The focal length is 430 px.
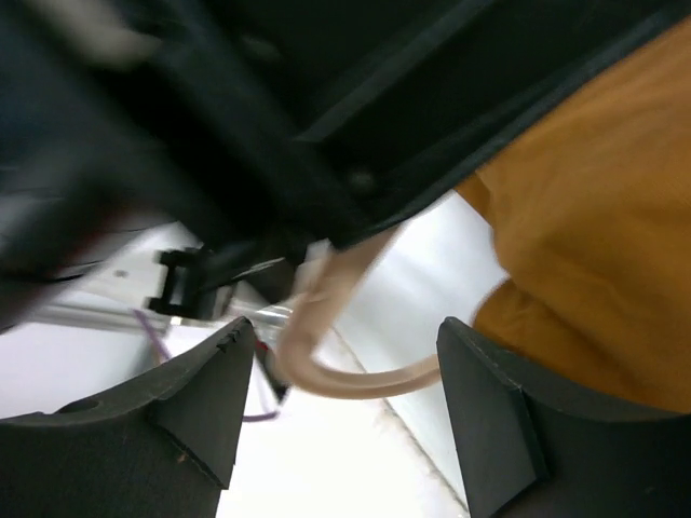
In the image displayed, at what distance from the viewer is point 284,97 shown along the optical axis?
70 millimetres

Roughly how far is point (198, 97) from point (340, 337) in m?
0.415

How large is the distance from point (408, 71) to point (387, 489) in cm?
40.2

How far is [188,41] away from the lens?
64mm

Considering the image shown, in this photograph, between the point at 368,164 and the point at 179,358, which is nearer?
the point at 368,164

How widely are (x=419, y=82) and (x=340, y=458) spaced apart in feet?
1.398

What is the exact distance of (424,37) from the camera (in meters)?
0.070

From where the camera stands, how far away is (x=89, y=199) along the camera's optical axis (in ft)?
0.296

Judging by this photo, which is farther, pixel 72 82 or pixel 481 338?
pixel 481 338

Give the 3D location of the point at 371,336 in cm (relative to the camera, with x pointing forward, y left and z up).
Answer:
(43.1, -2.5, -7.5)

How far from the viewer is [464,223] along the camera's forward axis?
37.3 centimetres

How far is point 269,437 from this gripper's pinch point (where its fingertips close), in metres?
0.401

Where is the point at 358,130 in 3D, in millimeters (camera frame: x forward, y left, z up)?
(75, -2, 23)

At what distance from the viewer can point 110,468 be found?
60 millimetres

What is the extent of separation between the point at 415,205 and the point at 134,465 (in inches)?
2.59

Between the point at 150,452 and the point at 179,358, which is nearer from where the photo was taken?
the point at 150,452

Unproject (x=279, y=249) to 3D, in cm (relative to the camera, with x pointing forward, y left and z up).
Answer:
(8.4, 1.4, 0.2)

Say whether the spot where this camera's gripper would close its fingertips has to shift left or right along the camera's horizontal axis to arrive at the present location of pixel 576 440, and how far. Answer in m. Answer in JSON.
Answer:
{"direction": "right", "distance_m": 0.034}

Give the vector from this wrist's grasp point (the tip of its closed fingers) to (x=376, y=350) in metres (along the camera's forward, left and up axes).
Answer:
(0.275, -0.030, -0.065)

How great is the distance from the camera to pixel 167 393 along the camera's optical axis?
8.2cm

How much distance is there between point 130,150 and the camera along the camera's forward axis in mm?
69

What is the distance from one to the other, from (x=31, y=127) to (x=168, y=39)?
0.035 metres

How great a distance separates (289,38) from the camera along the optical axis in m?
0.069

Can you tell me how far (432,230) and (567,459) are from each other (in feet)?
1.127

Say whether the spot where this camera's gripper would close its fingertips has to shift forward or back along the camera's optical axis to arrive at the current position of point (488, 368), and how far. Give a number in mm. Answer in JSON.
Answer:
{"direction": "back", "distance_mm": 53}
